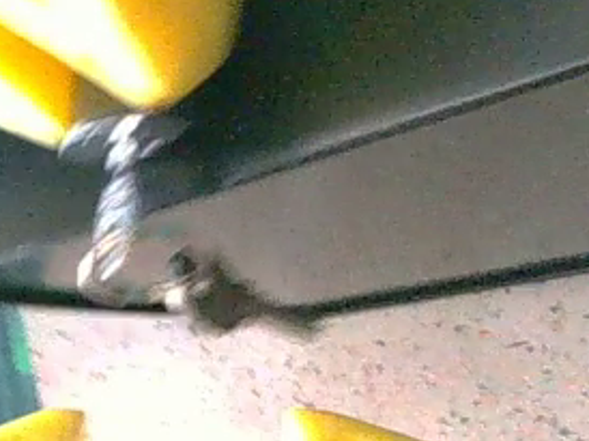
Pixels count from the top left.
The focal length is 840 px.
> Compare the depth of the surface at (61, 383) and the surface at (39, 173); which is closer to the camera? Reply in plain English.
I'd say the surface at (39, 173).
> From this vantage point, how far off is the surface at (499, 330)? I need it in centimeters. Reply in plain English.
30.0 cm, roughly.
> Tell me the distance from the camera to the surface at (26, 183). I need it in centimeters. Reply in plain English.
Close to 16.9 cm.
> Please verify whether the lens is less than 70 cm from the surface at (415, 416).
Yes.
> Compute the norm of the vector from the surface at (39, 173) to the surface at (26, 183). I need it in centimeters. Reply in plain English.
About 0.5 cm.
> What's the z-distance of the surface at (321, 65) from the camera? I need it in centimeters. Reply in plain English.
It's about 12.2 cm away.
